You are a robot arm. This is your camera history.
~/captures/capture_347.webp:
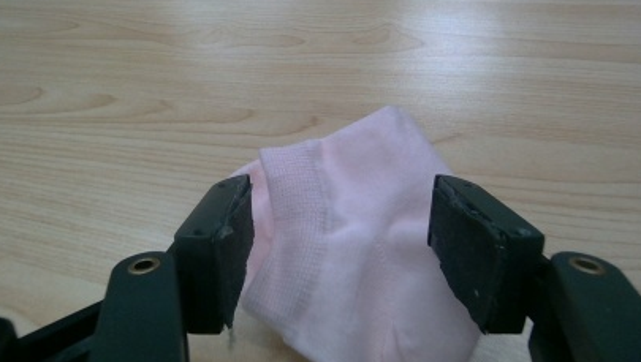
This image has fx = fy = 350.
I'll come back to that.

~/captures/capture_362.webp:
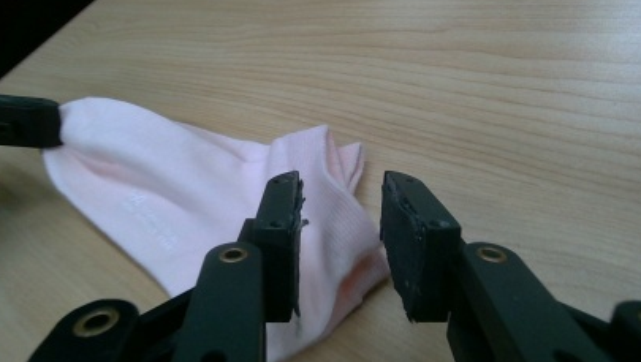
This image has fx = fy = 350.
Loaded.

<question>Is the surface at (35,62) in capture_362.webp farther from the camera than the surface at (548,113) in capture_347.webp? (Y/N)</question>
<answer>Y</answer>
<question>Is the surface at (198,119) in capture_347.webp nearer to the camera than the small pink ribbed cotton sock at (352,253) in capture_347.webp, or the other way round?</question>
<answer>small pink ribbed cotton sock at (352,253) in capture_347.webp</answer>
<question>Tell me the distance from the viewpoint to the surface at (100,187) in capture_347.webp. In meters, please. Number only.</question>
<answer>0.159</answer>
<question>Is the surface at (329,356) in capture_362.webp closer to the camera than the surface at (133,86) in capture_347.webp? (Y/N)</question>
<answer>Y</answer>
